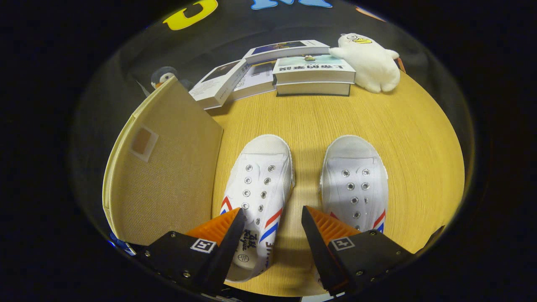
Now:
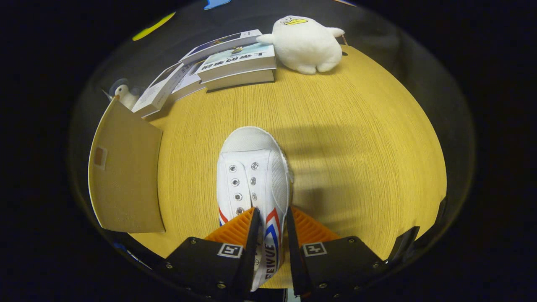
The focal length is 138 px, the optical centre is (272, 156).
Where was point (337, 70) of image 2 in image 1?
[395, 91]
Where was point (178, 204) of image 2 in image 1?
hidden
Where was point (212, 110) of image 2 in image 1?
[291, 114]
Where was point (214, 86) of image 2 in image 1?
[287, 91]
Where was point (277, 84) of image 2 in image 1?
[351, 98]
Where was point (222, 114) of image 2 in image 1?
[304, 120]
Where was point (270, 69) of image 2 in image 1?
[349, 83]
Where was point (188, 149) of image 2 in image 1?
hidden
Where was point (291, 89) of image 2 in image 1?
[366, 105]
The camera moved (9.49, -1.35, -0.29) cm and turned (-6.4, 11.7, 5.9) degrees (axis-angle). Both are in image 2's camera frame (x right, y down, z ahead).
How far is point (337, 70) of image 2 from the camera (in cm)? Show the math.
In image 1: (395, 91)
Lens distortion: too large to triangulate
Depth by eye ~ 24.3 cm
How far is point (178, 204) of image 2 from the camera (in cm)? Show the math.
In image 1: hidden, so can't triangulate
Depth by eye ~ 19.3 cm
